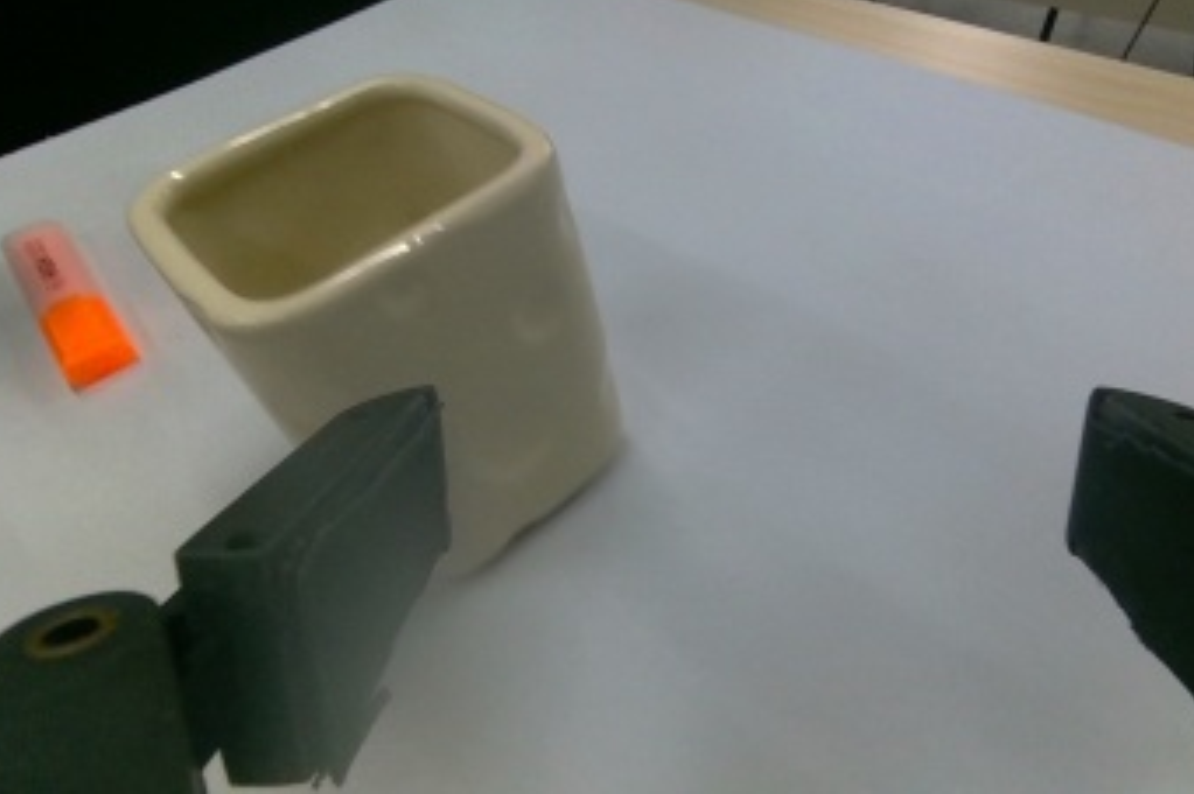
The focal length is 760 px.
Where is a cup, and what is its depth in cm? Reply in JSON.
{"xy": [449, 295], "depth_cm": 15.8}
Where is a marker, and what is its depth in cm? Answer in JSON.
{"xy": [85, 330], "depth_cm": 29.6}
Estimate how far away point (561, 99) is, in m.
0.407
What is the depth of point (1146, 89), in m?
0.396
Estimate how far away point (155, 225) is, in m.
0.163
